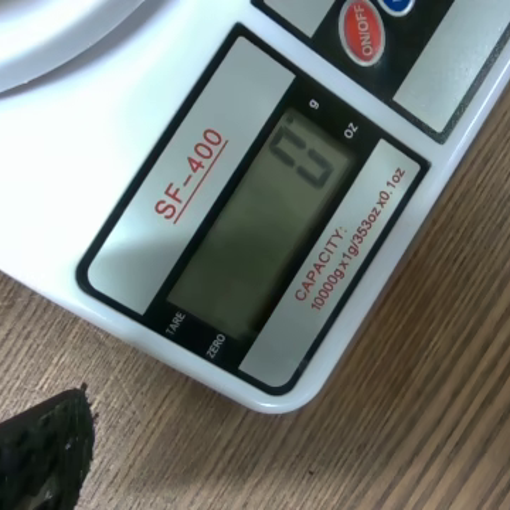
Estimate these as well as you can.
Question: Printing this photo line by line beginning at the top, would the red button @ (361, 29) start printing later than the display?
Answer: no

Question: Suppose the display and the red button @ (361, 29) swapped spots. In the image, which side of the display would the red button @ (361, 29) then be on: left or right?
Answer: left

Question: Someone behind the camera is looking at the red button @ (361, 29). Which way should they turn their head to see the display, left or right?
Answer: left

